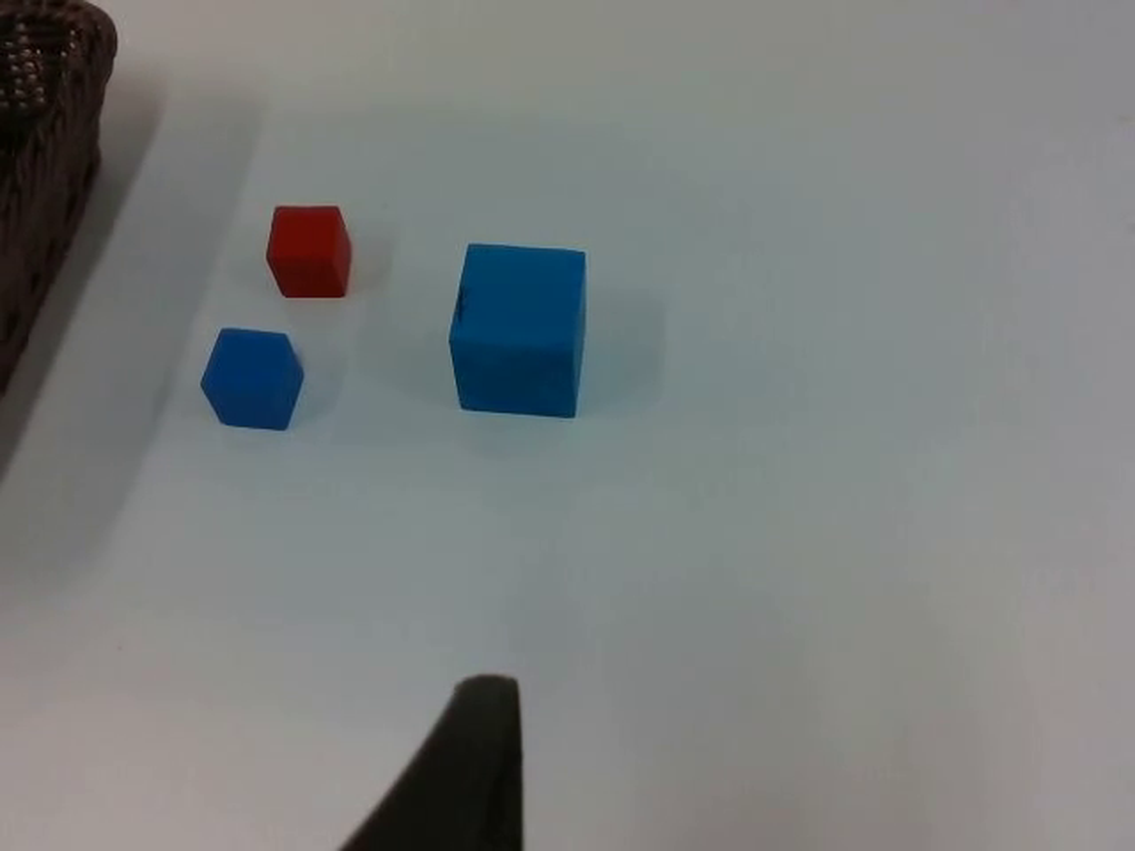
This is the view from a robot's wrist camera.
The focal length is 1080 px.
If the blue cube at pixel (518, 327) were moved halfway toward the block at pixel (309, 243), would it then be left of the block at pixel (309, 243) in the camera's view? No.
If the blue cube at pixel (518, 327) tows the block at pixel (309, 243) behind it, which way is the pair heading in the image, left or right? Right.
